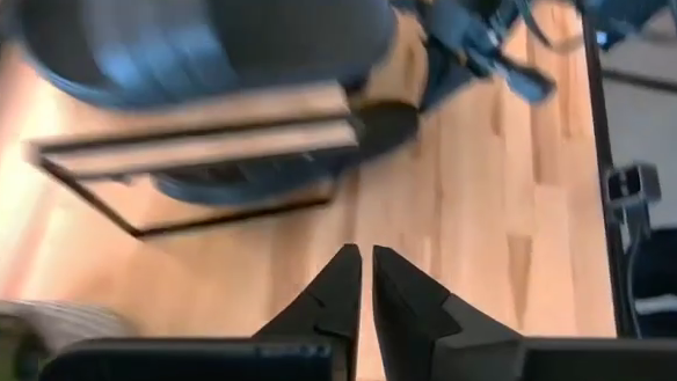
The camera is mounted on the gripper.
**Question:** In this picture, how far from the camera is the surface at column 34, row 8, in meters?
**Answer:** 0.261 m

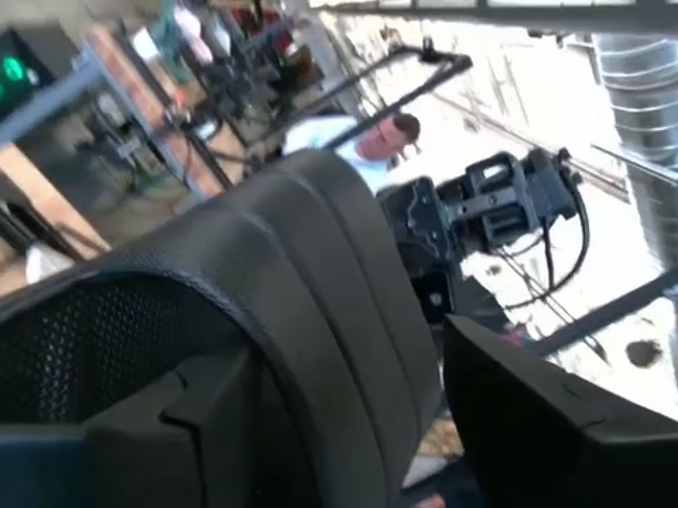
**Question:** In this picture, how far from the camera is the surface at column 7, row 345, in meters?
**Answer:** 0.097 m

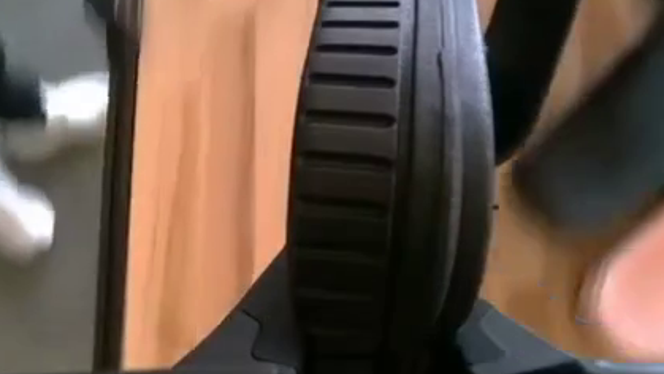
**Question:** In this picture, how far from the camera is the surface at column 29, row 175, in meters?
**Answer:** 1.239 m

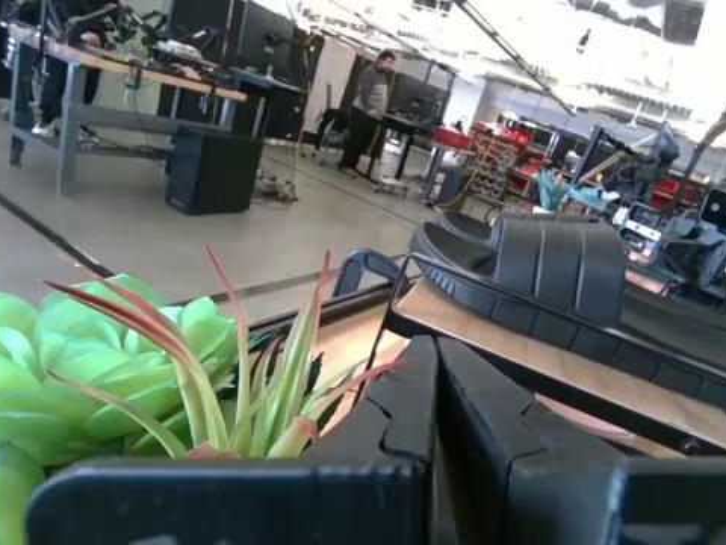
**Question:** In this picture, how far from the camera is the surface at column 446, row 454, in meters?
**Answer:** 0.091 m

